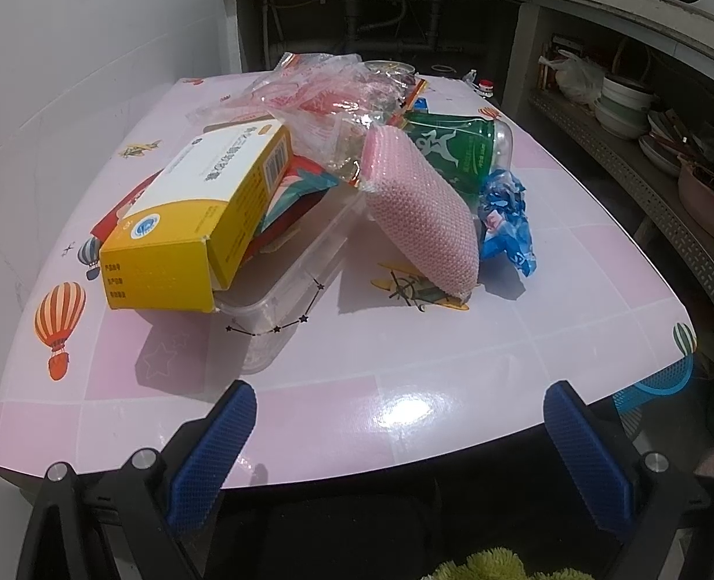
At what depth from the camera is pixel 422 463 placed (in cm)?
16.3

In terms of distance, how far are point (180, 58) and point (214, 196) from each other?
2.707 feet

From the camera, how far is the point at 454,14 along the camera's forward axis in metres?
1.174

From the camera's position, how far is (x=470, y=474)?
6.48 inches

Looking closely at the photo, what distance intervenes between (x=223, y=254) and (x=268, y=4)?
5.538 feet

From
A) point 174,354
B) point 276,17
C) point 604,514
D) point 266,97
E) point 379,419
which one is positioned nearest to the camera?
point 604,514

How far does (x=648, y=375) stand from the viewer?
0.180m

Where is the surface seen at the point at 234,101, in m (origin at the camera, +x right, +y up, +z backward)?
(-0.105, 0.154, -0.253)

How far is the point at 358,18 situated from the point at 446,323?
1.554m

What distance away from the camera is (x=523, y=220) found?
0.784ft

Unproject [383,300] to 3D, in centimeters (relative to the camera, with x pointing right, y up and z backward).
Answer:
(1.7, -0.7, -22.8)

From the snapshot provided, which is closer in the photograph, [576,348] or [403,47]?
[576,348]

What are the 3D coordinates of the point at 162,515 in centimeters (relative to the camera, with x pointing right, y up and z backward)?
(-4.1, -4.5, -5.3)

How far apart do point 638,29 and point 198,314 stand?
892 mm

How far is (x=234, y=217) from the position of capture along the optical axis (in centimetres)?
15.1

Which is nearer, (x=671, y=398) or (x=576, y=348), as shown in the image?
(x=576, y=348)

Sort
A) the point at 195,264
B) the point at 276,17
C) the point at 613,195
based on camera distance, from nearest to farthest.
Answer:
the point at 195,264 < the point at 613,195 < the point at 276,17

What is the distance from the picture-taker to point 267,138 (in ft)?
0.609

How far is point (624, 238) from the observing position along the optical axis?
10.84 inches

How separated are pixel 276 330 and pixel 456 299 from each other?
11.7cm

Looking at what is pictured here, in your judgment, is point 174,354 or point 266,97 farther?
point 266,97

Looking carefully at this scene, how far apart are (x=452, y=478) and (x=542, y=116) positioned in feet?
4.180

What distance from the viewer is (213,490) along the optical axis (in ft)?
0.260
